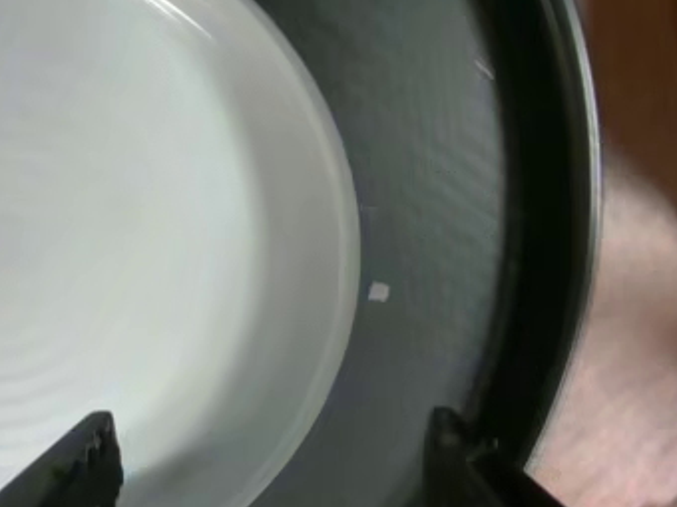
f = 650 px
What's the distance from my viewpoint to pixel (x=323, y=168)? Report lengths in cm. Digits only. -> 18.6
What depth does the camera see pixel (x=526, y=299) at? Report lengths in cm. Digits only. -> 22.6
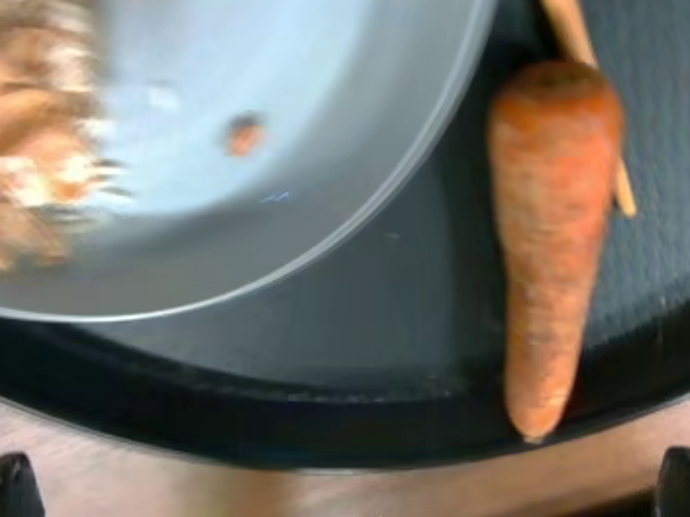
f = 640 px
What's the distance from my viewpoint to pixel (x=457, y=375)? Report lengths in cm. Digits only. -> 22.4
What depth does the camera see pixel (x=665, y=71) at? Report lengths in cm. Digits only. -> 16.1
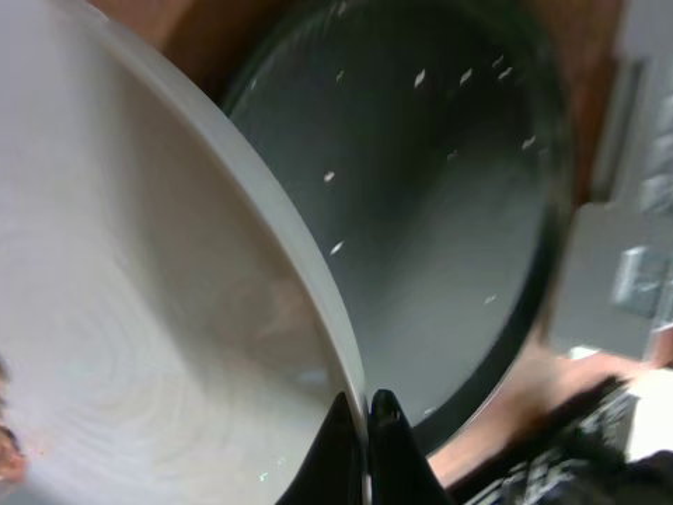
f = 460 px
What's the distance from my viewpoint to pixel (x=557, y=333)? Report lengths in cm. Digits only. -> 48.4
What depth does the camera see pixel (x=13, y=111) at? Report lengths in cm. Digits only. -> 11.0
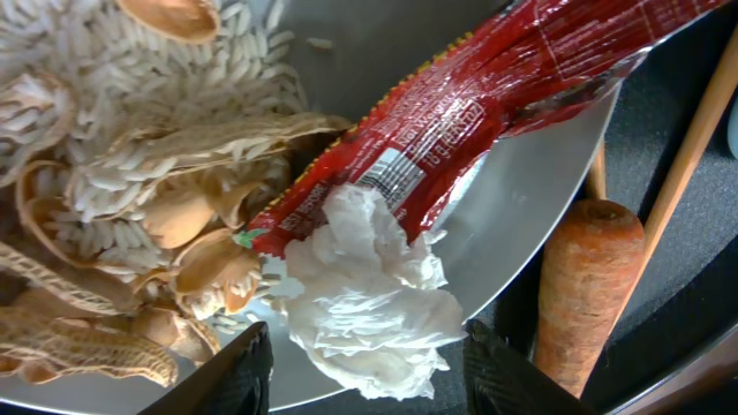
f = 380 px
What's the distance from my viewpoint to pixel (x=436, y=35)? Report lengths in cm. Digits only. -> 9.8
What depth does the camera see pixel (x=77, y=47) at? Report lengths in cm. Digits only. -> 7.4
